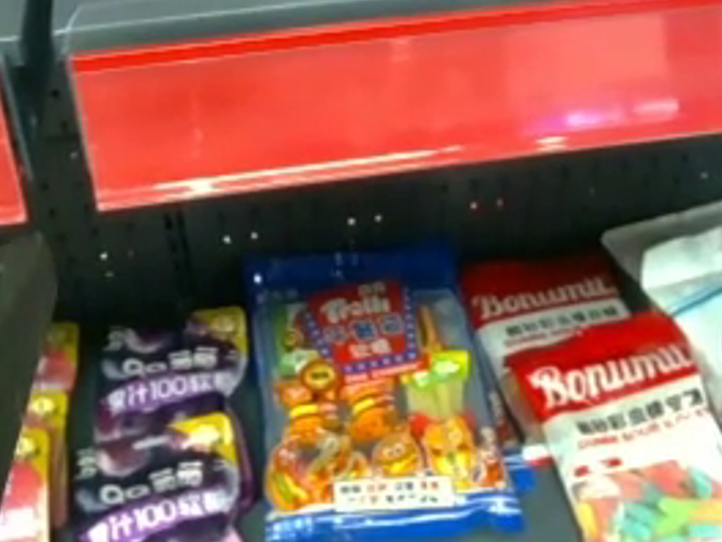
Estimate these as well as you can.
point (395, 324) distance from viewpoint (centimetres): 64.4
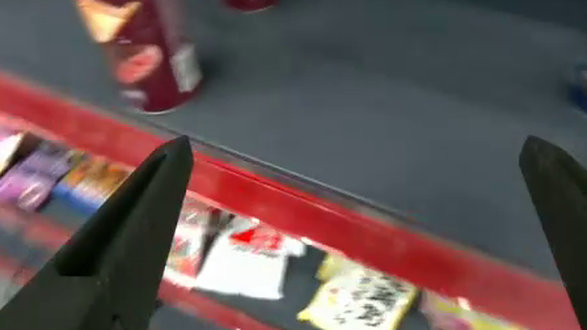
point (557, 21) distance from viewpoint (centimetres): 41.7
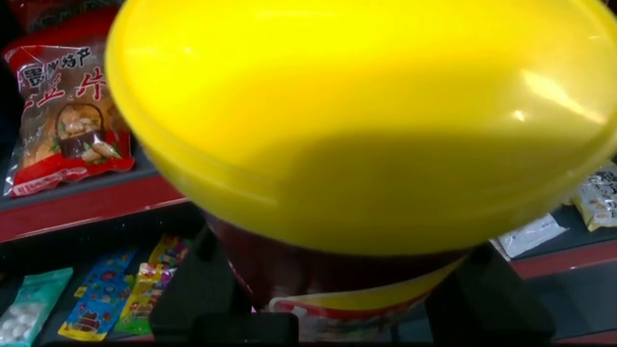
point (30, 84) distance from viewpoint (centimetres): 46.4
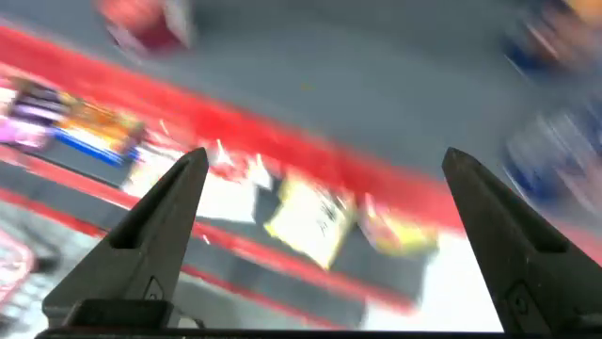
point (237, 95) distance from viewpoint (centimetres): 25.5
